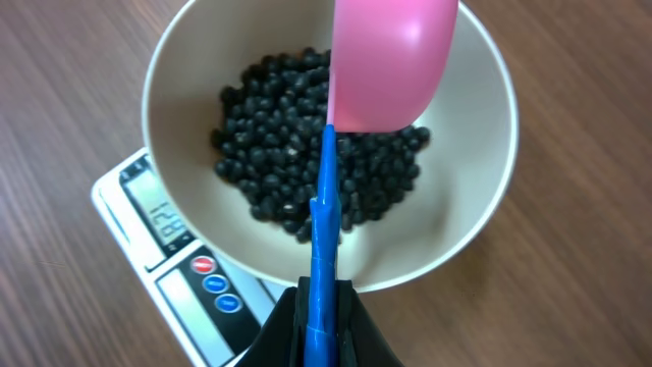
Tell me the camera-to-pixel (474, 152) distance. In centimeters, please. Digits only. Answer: 17.0
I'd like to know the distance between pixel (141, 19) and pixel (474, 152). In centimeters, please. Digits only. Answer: 27.4
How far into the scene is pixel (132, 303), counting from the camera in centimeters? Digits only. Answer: 21.7
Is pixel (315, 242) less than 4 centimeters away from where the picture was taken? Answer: no
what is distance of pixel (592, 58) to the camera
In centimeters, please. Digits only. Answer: 28.3
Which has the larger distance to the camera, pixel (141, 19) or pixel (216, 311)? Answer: pixel (141, 19)
